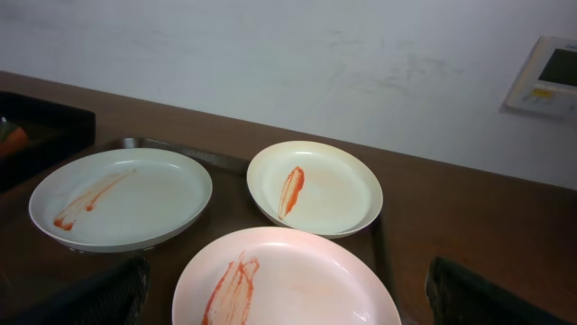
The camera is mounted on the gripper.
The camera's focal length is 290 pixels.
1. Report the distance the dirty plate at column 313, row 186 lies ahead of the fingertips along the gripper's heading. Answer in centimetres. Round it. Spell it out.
thirty centimetres
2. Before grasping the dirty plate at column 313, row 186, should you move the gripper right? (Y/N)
Y
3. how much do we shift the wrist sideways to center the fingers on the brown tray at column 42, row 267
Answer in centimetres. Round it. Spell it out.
twenty-two centimetres left
